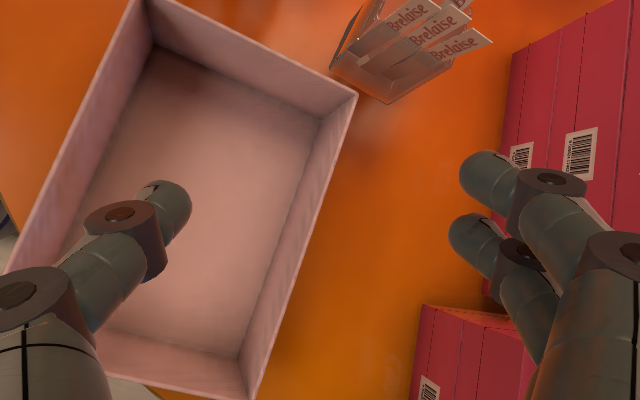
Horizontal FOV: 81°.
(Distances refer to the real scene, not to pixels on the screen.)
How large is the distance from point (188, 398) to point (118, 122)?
0.653ft

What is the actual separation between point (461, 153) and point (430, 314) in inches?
5.87

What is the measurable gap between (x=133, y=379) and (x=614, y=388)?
0.692 ft

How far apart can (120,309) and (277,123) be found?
0.17 m

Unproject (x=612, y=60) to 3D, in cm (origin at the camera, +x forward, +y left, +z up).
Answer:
(27.4, -21.4, 10.2)

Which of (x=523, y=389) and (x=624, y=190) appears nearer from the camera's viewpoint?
(x=523, y=389)

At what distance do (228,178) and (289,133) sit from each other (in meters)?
0.06

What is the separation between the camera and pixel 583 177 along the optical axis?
0.28 metres

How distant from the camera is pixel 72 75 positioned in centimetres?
25.3

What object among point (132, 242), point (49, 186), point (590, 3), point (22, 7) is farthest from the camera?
point (590, 3)

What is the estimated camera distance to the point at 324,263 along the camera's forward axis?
30.3 centimetres

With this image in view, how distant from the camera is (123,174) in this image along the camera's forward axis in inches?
10.13

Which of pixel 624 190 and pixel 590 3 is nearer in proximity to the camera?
pixel 624 190

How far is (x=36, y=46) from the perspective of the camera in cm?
24.7

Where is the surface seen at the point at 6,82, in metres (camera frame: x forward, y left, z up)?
(0.241, 0.201, 0.075)

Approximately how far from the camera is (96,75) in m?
0.20

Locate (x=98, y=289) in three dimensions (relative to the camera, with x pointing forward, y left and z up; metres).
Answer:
(0.085, 0.050, -0.020)

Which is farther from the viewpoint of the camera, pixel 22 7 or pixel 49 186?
pixel 22 7

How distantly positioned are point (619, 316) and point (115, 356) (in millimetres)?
233

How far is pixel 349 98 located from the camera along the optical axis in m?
0.25

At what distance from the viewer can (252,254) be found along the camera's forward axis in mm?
282

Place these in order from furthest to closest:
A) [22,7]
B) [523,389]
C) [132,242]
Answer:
[22,7]
[523,389]
[132,242]

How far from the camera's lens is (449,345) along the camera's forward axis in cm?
28.6
